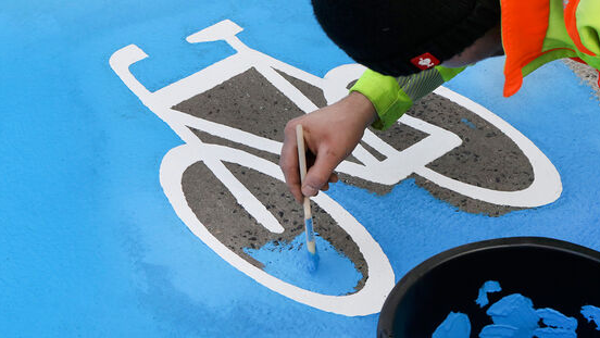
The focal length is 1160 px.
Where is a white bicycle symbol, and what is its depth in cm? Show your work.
Location: (271, 169)
Endpoints: (112, 67), (553, 199)
Size in the image = √((553 - 112)² + (199 - 67)²) = 460 px
Physical size ≈ 70.0 cm
Distance = focal length × physical size / size in the image = 1160 × 70.0 / 460 = 176.5 cm
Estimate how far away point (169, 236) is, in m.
1.660
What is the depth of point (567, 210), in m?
1.686
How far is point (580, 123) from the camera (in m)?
1.825
